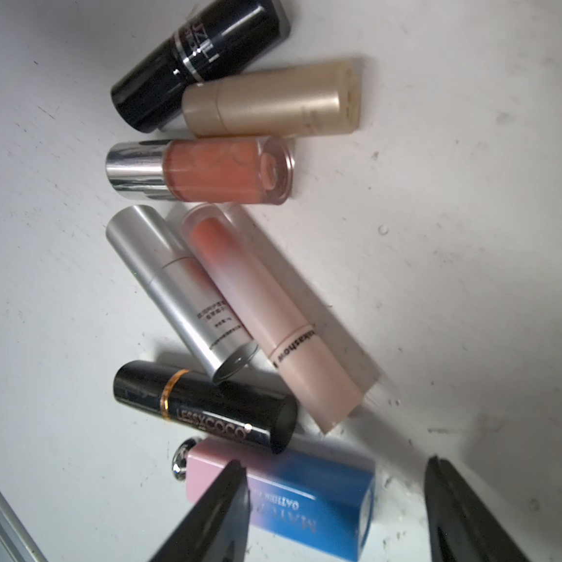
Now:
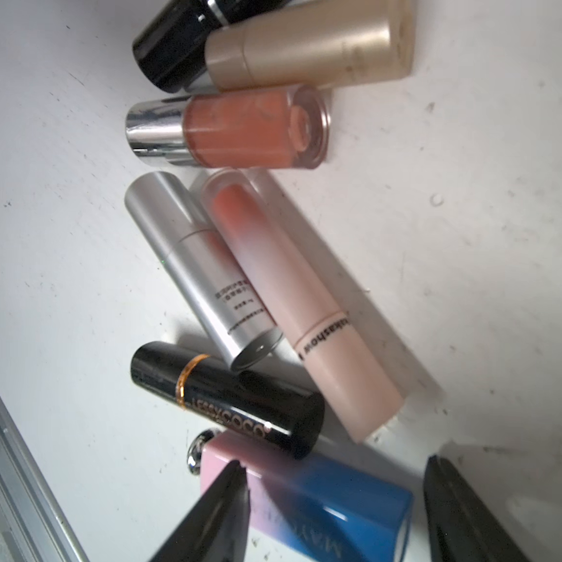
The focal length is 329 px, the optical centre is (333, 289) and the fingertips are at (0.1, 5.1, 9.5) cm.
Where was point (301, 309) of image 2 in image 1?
[274, 324]
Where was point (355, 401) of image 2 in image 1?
[323, 400]
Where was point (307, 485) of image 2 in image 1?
[285, 476]
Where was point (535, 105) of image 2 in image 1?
[453, 157]
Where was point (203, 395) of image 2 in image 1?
[186, 405]
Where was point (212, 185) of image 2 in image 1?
[190, 218]
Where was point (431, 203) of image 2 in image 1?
[379, 233]
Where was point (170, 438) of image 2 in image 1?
[151, 451]
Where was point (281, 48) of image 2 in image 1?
[251, 105]
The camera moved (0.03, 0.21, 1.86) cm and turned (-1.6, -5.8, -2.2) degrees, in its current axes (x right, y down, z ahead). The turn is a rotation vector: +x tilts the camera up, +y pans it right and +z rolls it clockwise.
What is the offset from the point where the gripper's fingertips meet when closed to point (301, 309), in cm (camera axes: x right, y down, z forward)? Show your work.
Match in image 1: (274, 324)
Lens distortion: small
Corrected for the turn = (274, 324) rotated by (1.6, 5.8, 2.2) degrees = (307, 313)
Disparity in x = 307 − 301 = 6 px, too small to triangulate
Depth ≈ 9.8 cm
Right of the camera = (x − centre x) × depth / focal length = (301 − 333) × 9.8 / 329 = -1.0 cm
Down from the camera = (y − centre y) × depth / focal length = (309 − 289) × 9.8 / 329 = 0.6 cm
Offset = (right, down, depth) − fingertips = (-1.0, 0.6, 9.8) − (0.1, 5.1, 9.5) = (-1.1, -4.5, 0.3) cm
Would closing now pinch that exact spot? no
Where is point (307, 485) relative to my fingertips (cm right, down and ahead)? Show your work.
Match in image 1: (285, 476)
Lens distortion: small
Corrected for the turn = (285, 476) rotated by (1.6, 5.8, 2.2) degrees = (312, 461)
Disparity in y = 461 − 485 = -24 px
Pixels from centre = 461 − 289 = 172 px
Depth = (focal length × move down − pixels from centre × move ahead) / disparity = (329 × 0.21 − 172 × 1.86) / (-24) = (69.09 − 319.92) / (-24) = -250.83 / (-24) = 10.5 cm
Right of the camera ≈ -0.8 cm
Down from the camera ≈ 5.8 cm
Offset = (right, down, depth) − fingertips = (-0.8, 5.8, 10.5) − (0.1, 5.1, 9.5) = (-0.9, 0.7, 1.0) cm
Would closing now pinch that exact spot? maybe
